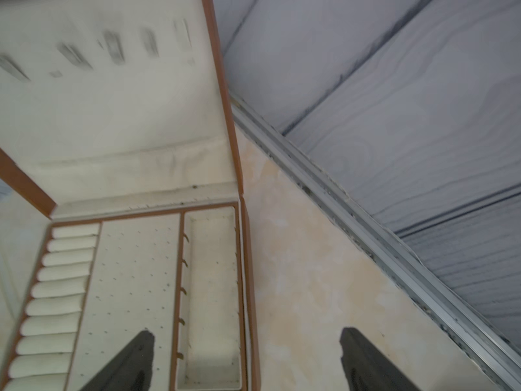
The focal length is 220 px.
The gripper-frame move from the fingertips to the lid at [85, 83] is 12.0 cm to the left, 9.3 cm up and 11.8 cm forward.
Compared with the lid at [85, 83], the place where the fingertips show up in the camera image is lower.
